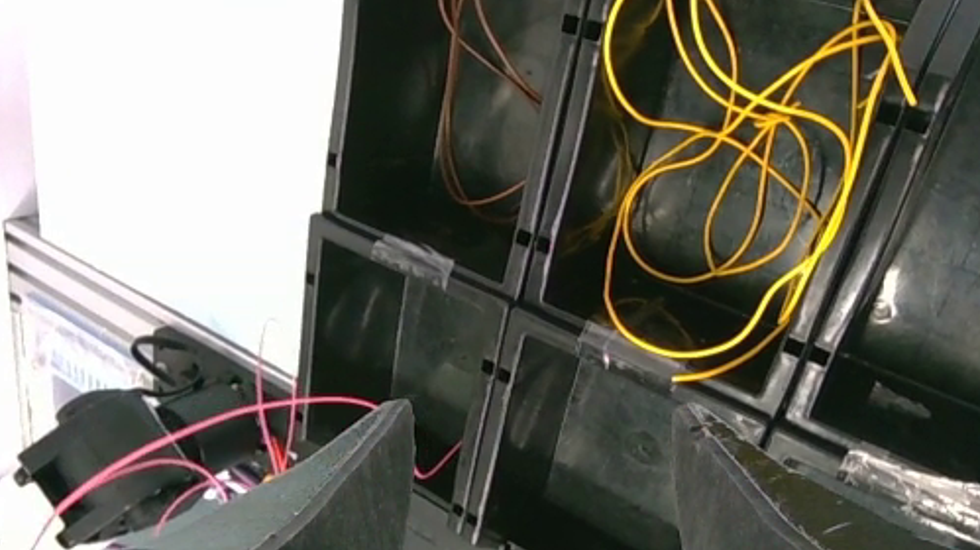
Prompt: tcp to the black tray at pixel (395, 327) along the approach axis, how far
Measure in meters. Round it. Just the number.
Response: 0.22

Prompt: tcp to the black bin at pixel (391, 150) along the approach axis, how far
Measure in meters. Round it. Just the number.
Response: 0.25

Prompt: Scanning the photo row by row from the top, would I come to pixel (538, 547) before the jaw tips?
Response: no

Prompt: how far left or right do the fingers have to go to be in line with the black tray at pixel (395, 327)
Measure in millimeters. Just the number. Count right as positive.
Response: -92

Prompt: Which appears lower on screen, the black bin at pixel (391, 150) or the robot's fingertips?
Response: the robot's fingertips

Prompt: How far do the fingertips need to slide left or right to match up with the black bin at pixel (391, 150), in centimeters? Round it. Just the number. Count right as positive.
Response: -8

